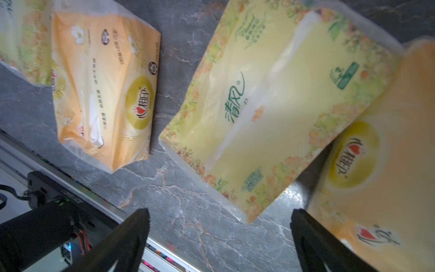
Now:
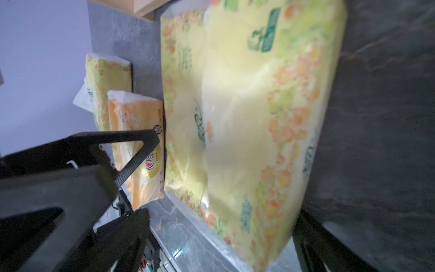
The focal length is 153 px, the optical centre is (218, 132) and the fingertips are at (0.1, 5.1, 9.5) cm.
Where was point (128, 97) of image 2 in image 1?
[122, 9]
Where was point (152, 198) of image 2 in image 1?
[137, 157]
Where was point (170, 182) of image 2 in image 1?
[169, 134]
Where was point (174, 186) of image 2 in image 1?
[171, 139]
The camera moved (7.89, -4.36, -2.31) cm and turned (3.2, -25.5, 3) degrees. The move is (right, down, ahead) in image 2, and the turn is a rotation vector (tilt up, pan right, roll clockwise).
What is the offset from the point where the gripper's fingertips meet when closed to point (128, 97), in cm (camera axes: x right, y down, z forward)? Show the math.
Match in image 1: (122, 9)
Lens distortion: small
Without the rotation = (122, 9) rotated by (-3.2, 25.5, -3) degrees = (197, 42)
Disparity in x = 197 - 128 = 69 px
Pixels from centre = 197 - 218 = -21 px
Depth = (focal length * move right - pixels from centre * move ahead) / disparity = (153 * 7.89 - (-21) * (-2.31)) / 69 = (1207.17 - 48.51) / 69 = 1158.66 / 69 = 16.8 cm
Right of the camera = (x - centre x) * depth / focal length = (128 - 218) * 16.8 / 153 = -9.9 cm
Down from the camera = (y - centre y) * depth / focal length = (97 - 132) * 16.8 / 153 = -3.8 cm
From the fingertips = (right, down, depth) - fingertips = (-9.9, -3.8, 16.8) - (0.1, 5.1, 9.5) = (-10.0, -8.9, 7.3) cm
Would the fingertips close on that exact spot? no
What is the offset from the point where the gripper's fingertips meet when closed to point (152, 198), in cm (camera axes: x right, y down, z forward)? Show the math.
Match in image 1: (137, 157)
Lens distortion: small
Without the rotation = (137, 157) rotated by (-3.2, 25.5, -3) degrees = (213, 165)
Disparity in x = 213 - 152 = 61 px
Pixels from centre = 213 - 218 = -5 px
Depth = (focal length * move right - pixels from centre * move ahead) / disparity = (153 * 7.89 - (-5) * (-2.31)) / 61 = (1207.17 - 11.55) / 61 = 1195.62 / 61 = 19.6 cm
Right of the camera: about -8.5 cm
Down from the camera: about 7.9 cm
From the fingertips = (right, down, depth) - fingertips = (-8.5, 7.9, 19.6) - (0.1, 5.1, 9.5) = (-8.6, 2.8, 10.1) cm
Would the fingertips close on that exact spot? no
